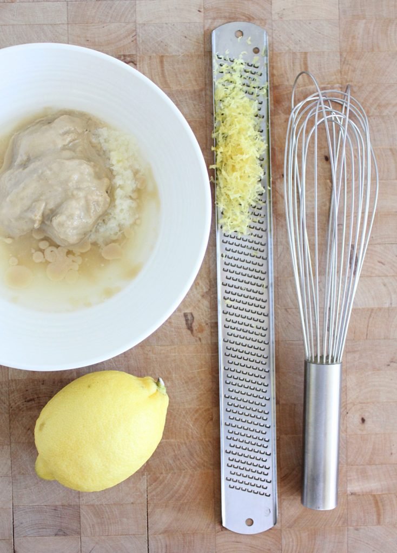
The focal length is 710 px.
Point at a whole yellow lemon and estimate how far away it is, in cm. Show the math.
Position in the image: (99, 429)
Endpoints: (37, 472), (164, 386)
Size in the image = sqrt((164 - 37)^2 + (472 - 386)^2) = 153 px
Real size: about 8.9 cm
Depth = focal length * real size / size in the image = 710 * 8.9 / 153 = 41.3 cm
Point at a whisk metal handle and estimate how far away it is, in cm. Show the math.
Position in the image: (321, 435)
Endpoints: (319, 510), (323, 365)
Size in the image = sqrt((323 - 319)^2 + (510 - 365)^2) = 145 px
Real size: about 8.9 cm
Depth = focal length * real size / size in the image = 710 * 8.9 / 145 = 43.6 cm
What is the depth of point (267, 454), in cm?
45.0
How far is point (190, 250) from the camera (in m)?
0.403
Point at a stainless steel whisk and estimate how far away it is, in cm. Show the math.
Position in the image: (327, 260)
Endpoints: (321, 506), (330, 91)
Size in the image = sqrt((330 - 321)^2 + (506 - 91)^2) = 415 px
Real size: about 26.2 cm
Depth = focal length * real size / size in the image = 710 * 26.2 / 415 = 44.8 cm
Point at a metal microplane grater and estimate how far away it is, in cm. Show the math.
Position in the image: (247, 323)
Endpoints: (247, 25), (247, 532)
Size in the image = 532 - 25 = 507 px
Real size: about 32.0 cm
Depth = focal length * real size / size in the image = 710 * 32.0 / 507 = 44.8 cm
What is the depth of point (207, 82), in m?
0.451
